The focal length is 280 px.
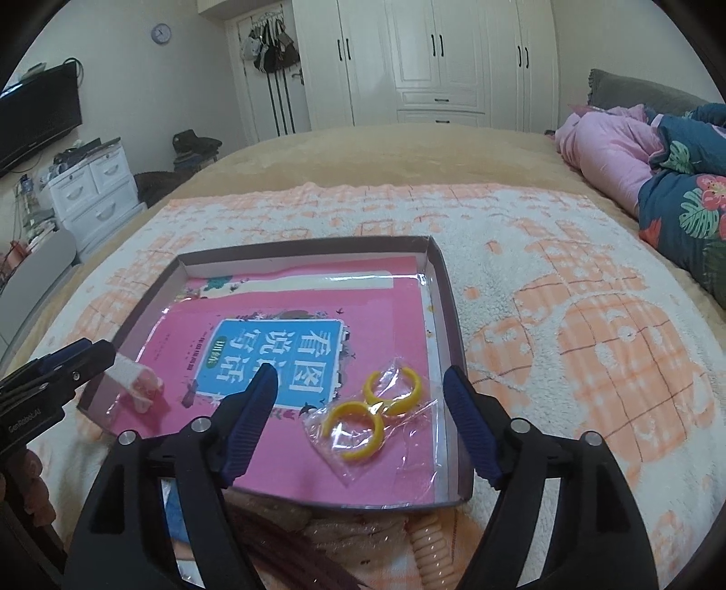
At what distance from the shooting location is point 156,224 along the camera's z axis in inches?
19.91

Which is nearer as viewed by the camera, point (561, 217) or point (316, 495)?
point (316, 495)

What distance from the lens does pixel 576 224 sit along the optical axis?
1.097ft

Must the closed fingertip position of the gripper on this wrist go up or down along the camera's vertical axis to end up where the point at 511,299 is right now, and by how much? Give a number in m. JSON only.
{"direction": "up", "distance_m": 0.035}

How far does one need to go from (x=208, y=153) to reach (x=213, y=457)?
244.4 centimetres

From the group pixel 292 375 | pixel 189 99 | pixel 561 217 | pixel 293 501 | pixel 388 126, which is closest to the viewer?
pixel 293 501

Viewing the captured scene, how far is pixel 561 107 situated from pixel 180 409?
10.236 feet

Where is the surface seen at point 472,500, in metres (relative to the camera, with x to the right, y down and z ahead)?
(0.063, 0.115, 0.118)

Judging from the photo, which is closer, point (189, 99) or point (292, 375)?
point (292, 375)

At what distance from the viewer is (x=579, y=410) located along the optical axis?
139 mm

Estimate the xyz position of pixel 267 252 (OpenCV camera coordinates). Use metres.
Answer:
(-0.101, -0.050, 0.286)

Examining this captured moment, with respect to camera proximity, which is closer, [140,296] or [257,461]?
[257,461]

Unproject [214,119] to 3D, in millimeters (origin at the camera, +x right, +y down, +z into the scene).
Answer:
(-1503, -1845, 2149)

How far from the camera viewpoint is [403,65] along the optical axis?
1743 millimetres

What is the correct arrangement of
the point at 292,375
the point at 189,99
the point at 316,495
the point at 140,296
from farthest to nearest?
the point at 189,99 > the point at 140,296 > the point at 292,375 > the point at 316,495

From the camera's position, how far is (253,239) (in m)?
0.371

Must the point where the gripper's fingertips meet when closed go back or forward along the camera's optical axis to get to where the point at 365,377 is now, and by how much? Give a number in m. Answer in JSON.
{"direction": "forward", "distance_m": 0.064}

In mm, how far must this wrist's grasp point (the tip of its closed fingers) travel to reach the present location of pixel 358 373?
69

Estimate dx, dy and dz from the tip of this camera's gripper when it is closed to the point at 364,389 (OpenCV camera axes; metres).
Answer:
(0.002, 0.021, 0.041)

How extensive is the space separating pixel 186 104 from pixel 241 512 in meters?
2.906

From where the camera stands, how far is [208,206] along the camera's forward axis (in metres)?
0.528

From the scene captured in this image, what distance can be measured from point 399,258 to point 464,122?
2484 millimetres

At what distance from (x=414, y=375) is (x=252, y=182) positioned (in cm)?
64.8

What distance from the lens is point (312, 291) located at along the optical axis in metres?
0.269

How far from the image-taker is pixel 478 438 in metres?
0.075

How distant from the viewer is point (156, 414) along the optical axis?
0.172 metres

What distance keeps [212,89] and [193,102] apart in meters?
0.376
